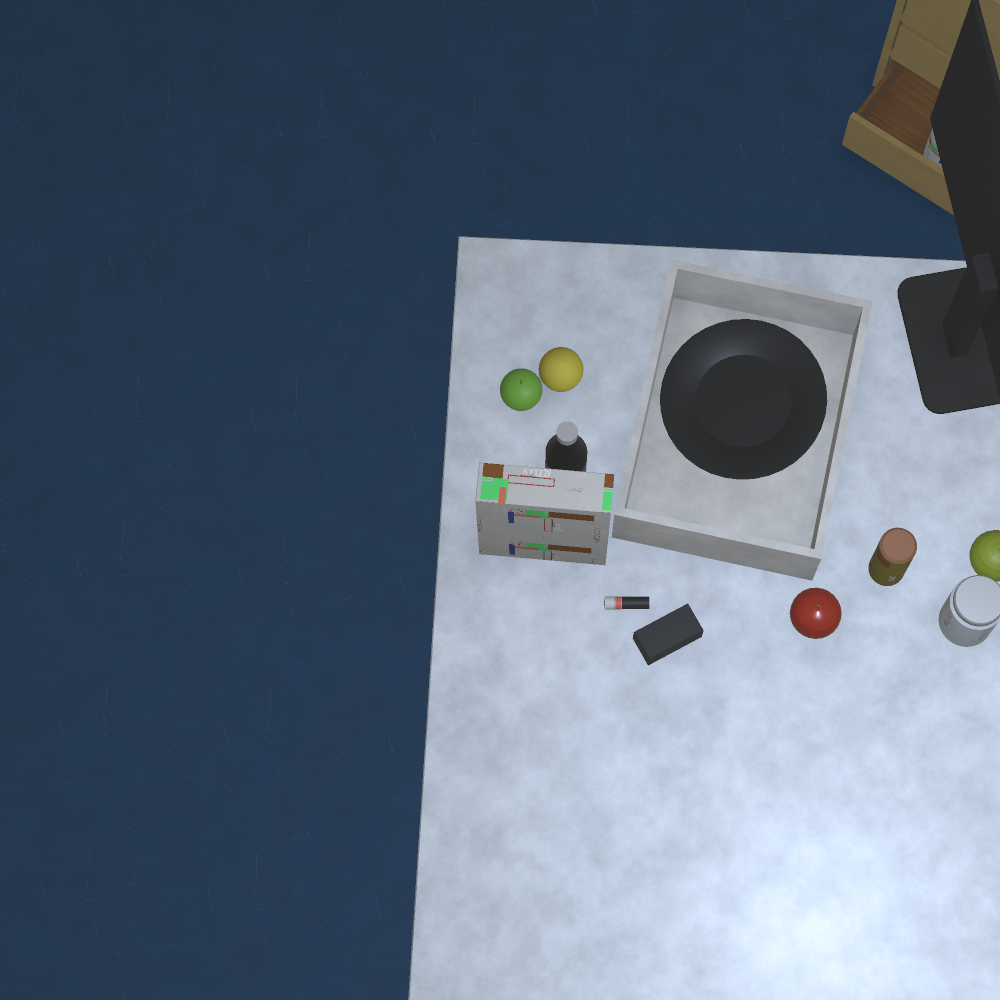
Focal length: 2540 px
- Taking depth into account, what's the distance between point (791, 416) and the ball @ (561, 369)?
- 0.34 m
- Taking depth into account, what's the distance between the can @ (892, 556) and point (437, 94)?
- 1.64 m
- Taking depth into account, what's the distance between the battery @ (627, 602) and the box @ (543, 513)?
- 0.27 m
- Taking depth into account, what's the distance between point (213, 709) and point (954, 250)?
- 1.60 m
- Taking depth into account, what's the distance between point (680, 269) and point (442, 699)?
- 0.72 m
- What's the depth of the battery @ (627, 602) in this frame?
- 3.69 m
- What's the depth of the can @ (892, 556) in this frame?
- 3.58 m
